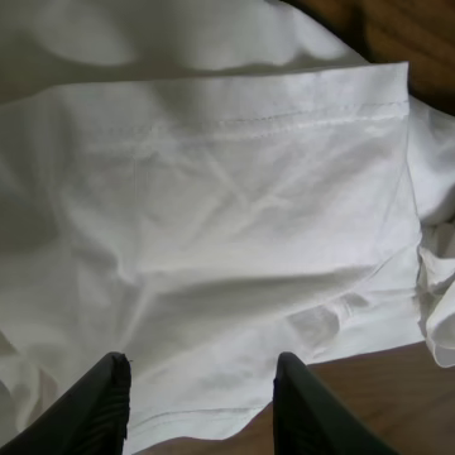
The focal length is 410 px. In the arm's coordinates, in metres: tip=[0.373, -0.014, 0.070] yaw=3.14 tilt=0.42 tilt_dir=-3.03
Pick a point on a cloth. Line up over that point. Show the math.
Cloth: pixel (143, 178)
Spot straight below the gripper: (116, 247)
Error right in the picture ≈ 0.012 m
Error up in the picture ≈ 0.026 m
Picture right, in the arm's axes = (cos(yaw), sin(yaw)) = (cos(3.14), sin(3.14)) = (-1.000, 0.002)
Picture up, in the arm's axes = (-sin(yaw), cos(yaw)) = (-0.002, -1.000)
Move = error right * picture right + error up * picture up = 0.012 * (-1.000, 0.002) + 0.026 * (-0.002, -1.000) = (-0.012, -0.026) m
Goal = tip + move = (0.373, -0.014) + (-0.012, -0.026) = (0.361, -0.040) m
Length of the move = sqrt((-0.012)^2 + (-0.026)^2) = 0.029 m
Lined up to begin with (within 0.02 m)? 0.029 >= 0.02, so no
